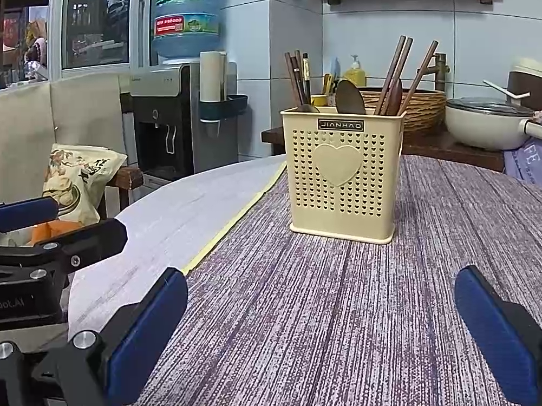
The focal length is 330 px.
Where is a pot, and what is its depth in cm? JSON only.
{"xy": [489, 124], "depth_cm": 81.1}
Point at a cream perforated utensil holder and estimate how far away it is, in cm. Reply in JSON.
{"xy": [342, 158], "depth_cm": 37.8}
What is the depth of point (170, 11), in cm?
98.1
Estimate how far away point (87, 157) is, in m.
0.639
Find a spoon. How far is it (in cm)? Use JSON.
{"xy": [348, 97], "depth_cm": 41.5}
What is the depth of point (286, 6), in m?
1.164
